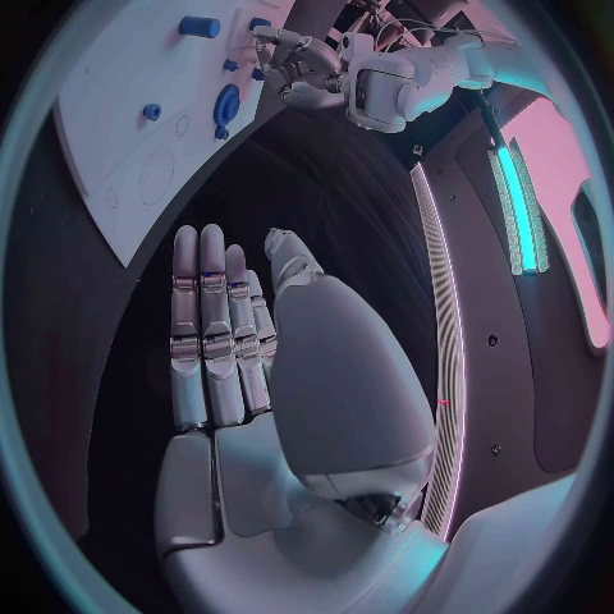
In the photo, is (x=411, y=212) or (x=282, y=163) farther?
(x=411, y=212)

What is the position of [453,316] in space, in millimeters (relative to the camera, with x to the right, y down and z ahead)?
(1268, 65, 1122)

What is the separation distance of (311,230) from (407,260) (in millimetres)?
923

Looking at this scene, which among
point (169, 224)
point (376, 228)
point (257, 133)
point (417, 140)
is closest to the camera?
point (169, 224)

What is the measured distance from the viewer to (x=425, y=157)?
7.572 feet

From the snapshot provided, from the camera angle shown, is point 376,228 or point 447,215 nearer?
point 376,228

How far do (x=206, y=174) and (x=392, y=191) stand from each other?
185.2 cm

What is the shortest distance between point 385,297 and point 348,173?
0.792 m

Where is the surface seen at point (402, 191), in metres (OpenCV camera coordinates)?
(1.248, -1.164, 1.766)

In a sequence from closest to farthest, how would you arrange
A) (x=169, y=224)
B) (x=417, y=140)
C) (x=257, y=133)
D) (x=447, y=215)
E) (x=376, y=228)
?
1. (x=169, y=224)
2. (x=257, y=133)
3. (x=376, y=228)
4. (x=447, y=215)
5. (x=417, y=140)

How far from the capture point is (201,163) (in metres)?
0.230

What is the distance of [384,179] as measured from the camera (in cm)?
151.5

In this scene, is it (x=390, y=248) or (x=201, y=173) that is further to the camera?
(x=390, y=248)

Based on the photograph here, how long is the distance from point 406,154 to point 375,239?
2.876m

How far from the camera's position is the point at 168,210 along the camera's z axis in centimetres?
21.3

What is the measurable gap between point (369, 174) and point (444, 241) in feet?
3.379

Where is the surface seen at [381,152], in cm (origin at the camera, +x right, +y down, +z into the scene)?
(112.6, -176.0, 193.0)

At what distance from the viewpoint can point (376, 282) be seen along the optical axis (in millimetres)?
874

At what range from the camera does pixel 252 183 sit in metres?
0.625

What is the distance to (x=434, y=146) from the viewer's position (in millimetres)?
2147

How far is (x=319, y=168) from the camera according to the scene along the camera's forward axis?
0.921 m

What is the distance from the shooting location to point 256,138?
72.5 centimetres

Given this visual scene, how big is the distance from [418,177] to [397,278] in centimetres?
254.1
